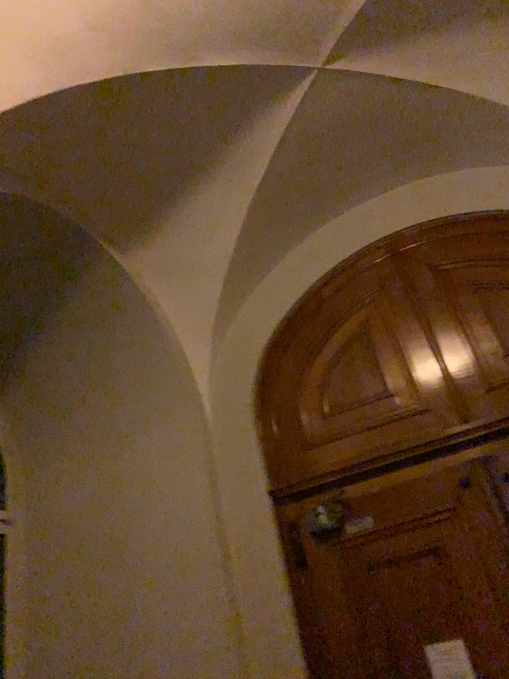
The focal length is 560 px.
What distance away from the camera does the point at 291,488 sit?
373 centimetres

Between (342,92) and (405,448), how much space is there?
221 centimetres

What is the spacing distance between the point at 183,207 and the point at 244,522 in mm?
2144

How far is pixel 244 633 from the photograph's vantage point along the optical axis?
3.37m

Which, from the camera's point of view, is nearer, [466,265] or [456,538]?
[456,538]

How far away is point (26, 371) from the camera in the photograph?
414 cm

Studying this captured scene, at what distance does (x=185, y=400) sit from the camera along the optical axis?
4051 mm

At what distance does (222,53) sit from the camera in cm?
299

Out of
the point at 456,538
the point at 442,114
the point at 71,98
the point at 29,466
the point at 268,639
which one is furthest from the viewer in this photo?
the point at 29,466

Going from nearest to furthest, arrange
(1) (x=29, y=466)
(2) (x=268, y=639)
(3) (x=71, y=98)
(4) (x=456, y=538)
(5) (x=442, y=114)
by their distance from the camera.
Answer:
(3) (x=71, y=98), (4) (x=456, y=538), (2) (x=268, y=639), (5) (x=442, y=114), (1) (x=29, y=466)

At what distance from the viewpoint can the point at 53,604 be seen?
3.67 m

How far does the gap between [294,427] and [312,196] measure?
65.7 inches

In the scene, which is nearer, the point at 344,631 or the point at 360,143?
the point at 344,631

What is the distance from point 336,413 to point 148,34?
8.26ft

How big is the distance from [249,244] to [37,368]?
5.92ft

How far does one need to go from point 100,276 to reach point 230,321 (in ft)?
3.47

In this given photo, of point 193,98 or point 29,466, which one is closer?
point 193,98

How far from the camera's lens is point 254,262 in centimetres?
435

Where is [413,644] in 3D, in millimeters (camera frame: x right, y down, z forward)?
(859, 1670, 3021)

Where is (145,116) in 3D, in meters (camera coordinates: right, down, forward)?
(-0.60, -1.20, 3.15)

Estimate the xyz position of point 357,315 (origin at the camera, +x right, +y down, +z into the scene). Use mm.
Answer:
(750, -121, 4043)

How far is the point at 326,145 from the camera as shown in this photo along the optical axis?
3.73m

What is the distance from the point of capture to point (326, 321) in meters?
4.13
